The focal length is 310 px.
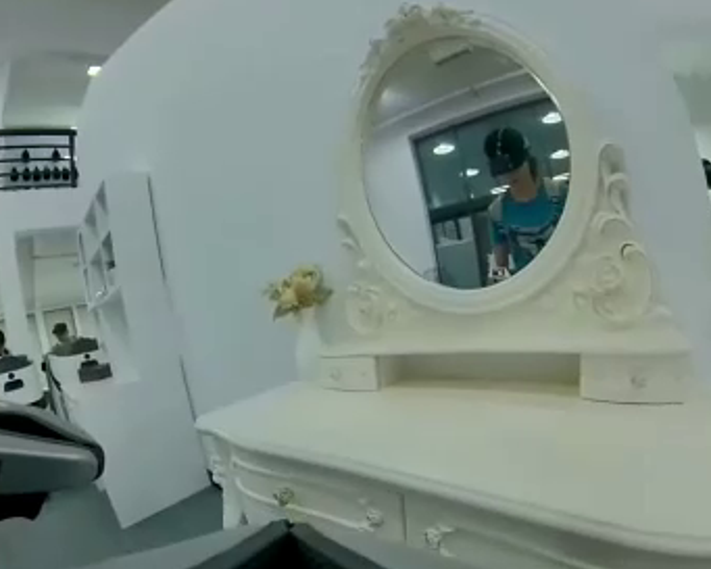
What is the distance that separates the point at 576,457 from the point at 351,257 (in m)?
0.638

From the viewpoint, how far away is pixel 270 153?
3.240 feet

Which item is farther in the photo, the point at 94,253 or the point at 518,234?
the point at 94,253

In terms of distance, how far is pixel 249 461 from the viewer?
0.461m

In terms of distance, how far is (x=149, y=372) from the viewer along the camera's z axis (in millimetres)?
1360

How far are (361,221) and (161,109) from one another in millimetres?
1405

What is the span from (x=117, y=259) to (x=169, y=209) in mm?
378

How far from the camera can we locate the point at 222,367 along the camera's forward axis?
126.1cm

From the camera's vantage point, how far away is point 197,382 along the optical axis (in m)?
1.417

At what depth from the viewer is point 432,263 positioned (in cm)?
72.9

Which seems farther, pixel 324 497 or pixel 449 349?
pixel 449 349

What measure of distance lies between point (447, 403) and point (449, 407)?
1.9cm

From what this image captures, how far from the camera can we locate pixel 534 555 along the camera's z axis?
0.225 m

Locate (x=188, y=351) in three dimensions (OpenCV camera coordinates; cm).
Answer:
(-84.6, 31.3, 143.9)

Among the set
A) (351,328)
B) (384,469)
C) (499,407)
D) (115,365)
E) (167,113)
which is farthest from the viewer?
(115,365)

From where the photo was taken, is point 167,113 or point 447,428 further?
point 167,113

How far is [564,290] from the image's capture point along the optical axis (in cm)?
55.6

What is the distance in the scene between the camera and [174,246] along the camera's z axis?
143.3 centimetres

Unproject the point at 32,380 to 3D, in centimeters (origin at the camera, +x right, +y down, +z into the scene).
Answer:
(-251.7, 59.6, 161.5)

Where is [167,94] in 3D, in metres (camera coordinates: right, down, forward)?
(-0.875, -1.016, 1.387)

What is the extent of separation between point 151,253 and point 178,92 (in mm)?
825

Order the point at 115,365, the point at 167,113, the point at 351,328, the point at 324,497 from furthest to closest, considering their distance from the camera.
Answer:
1. the point at 115,365
2. the point at 167,113
3. the point at 351,328
4. the point at 324,497

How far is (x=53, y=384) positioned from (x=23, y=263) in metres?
2.335
